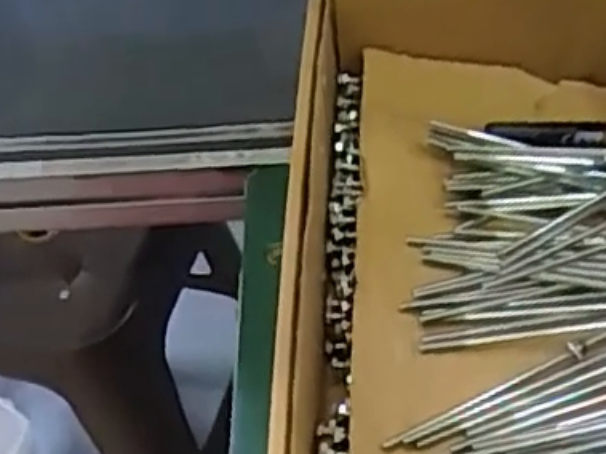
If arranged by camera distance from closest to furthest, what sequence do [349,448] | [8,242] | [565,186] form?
[349,448] → [565,186] → [8,242]

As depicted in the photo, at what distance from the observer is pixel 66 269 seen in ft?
3.195

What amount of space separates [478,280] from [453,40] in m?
0.199

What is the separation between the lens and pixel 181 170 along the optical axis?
0.664 m

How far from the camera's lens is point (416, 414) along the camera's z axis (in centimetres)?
46.6

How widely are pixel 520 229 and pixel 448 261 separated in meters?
0.049

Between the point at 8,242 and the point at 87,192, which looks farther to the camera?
the point at 8,242

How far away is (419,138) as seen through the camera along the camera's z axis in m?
0.599

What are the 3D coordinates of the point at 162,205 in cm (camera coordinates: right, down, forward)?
(-10.2, -1.6, 68.3)

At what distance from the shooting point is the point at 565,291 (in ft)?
1.675

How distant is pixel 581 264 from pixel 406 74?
18.9 centimetres

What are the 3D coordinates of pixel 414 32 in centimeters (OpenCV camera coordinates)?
(7.5, -13.1, 63.1)

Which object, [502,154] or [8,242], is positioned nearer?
[502,154]

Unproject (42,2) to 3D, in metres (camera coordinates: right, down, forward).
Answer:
(-0.224, -0.193, 0.805)

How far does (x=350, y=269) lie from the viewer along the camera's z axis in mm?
533

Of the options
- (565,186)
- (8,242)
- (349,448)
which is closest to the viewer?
(349,448)

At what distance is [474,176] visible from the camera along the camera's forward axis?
21.88 inches

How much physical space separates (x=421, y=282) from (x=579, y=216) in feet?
0.341

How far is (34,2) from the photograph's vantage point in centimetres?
80.6

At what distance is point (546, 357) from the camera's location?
1.605 ft

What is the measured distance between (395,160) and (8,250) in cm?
53.0

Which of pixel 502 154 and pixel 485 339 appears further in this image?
pixel 502 154

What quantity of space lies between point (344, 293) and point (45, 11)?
0.436 meters
